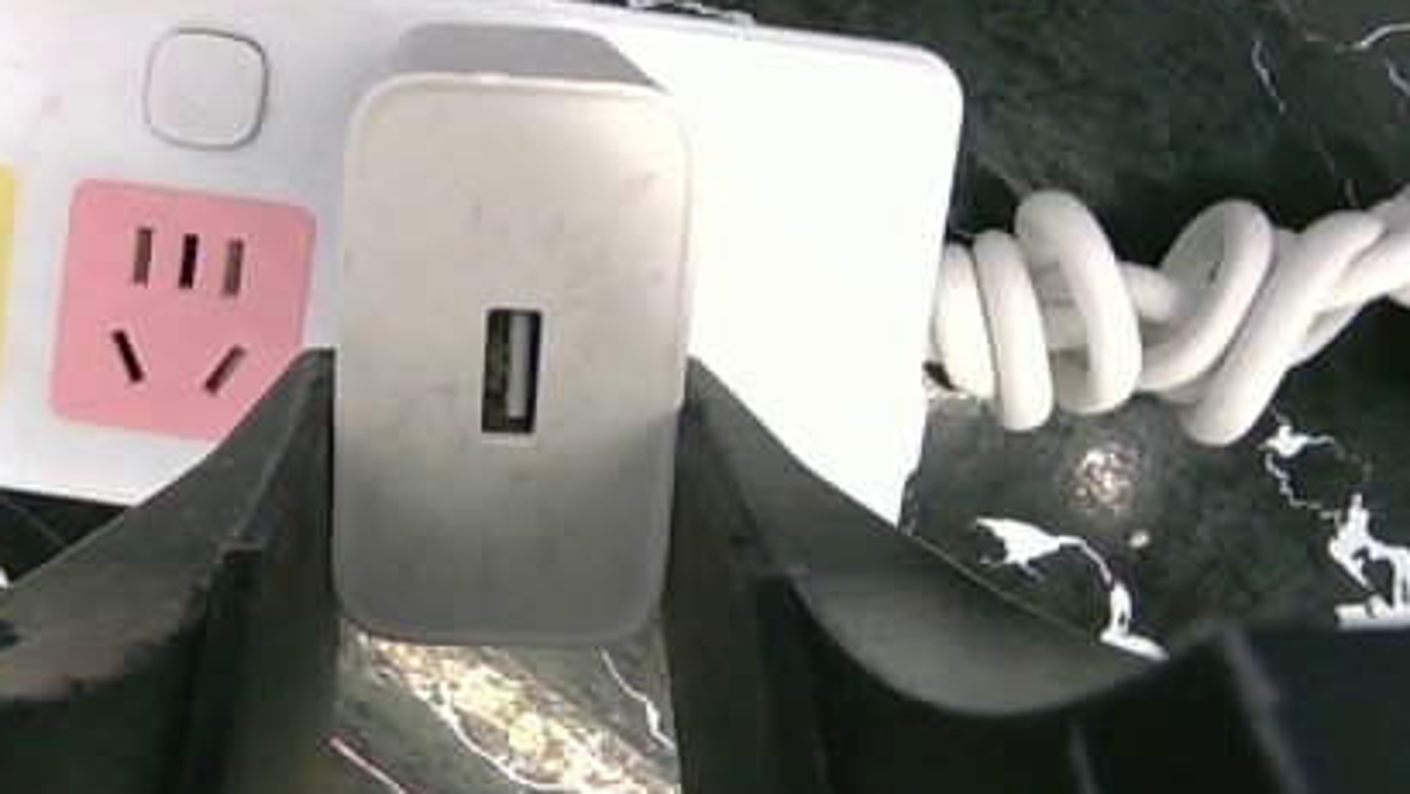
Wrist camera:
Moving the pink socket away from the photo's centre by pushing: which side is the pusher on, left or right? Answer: Right
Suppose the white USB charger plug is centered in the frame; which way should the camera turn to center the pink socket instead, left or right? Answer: Left
